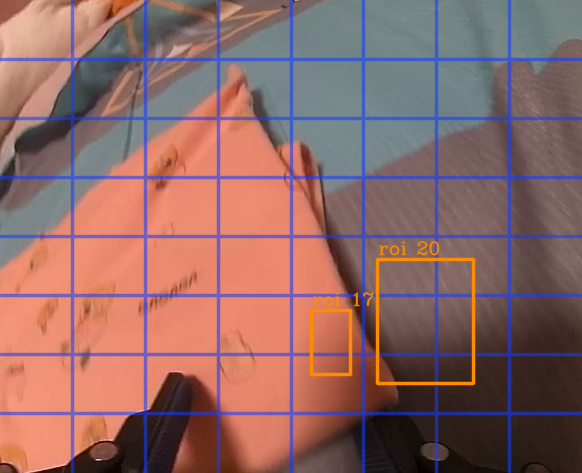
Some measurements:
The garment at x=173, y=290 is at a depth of 5.8 inches.
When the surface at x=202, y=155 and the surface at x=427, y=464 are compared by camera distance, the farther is the surface at x=202, y=155.
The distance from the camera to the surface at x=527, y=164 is 4.6 inches.
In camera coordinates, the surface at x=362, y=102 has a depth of 7.5 inches.
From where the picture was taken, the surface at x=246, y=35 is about 13.3 inches away.
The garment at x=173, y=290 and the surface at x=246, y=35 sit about 11.7 inches from each other.
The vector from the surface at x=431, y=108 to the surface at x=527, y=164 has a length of 2.5 inches.
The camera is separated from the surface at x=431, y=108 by 6.6 inches.
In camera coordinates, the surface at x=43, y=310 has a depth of 7.7 inches.
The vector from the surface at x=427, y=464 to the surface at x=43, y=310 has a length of 9.1 inches.
